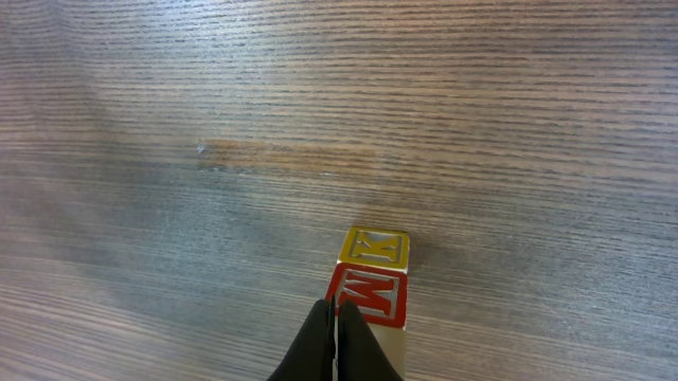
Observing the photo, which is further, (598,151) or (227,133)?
(227,133)

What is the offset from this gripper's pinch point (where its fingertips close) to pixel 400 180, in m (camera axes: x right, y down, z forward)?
(0.030, -0.039, 0.062)

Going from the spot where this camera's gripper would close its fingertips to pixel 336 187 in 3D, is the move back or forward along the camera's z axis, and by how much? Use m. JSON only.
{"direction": "forward", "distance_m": 0.072}

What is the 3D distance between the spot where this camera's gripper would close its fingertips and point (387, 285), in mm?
42

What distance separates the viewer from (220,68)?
0.155 m

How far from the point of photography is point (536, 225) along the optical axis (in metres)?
0.151

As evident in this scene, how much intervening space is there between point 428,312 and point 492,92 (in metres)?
0.117

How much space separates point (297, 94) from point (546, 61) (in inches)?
3.86

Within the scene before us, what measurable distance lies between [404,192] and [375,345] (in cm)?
10.0

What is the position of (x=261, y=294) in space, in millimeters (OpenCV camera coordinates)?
(-45, 64, 209)

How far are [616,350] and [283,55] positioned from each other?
21.2 centimetres

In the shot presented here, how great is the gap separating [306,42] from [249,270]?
0.130 m

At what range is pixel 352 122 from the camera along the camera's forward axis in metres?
0.151

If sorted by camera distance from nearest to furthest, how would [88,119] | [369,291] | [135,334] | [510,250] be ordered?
[369,291] → [510,250] → [88,119] → [135,334]

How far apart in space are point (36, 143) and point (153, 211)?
0.080m

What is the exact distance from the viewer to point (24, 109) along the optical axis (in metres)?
0.192

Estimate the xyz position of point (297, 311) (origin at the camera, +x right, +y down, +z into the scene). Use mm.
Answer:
(-23, 74, 208)

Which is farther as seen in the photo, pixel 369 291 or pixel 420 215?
pixel 420 215

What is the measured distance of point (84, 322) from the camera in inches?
10.57

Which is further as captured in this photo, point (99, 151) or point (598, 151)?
point (99, 151)

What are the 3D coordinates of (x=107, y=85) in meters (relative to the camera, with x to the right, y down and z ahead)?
(-0.116, -0.053, 0.173)

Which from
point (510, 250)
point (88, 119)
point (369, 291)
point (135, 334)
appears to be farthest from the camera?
point (135, 334)

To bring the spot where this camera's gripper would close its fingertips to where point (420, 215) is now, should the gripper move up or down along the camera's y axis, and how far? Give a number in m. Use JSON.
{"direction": "up", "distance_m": 0.023}

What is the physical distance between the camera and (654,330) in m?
0.159

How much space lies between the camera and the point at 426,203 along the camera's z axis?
0.159 metres

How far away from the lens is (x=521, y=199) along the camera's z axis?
14.8cm

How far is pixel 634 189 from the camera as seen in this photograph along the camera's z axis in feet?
0.445
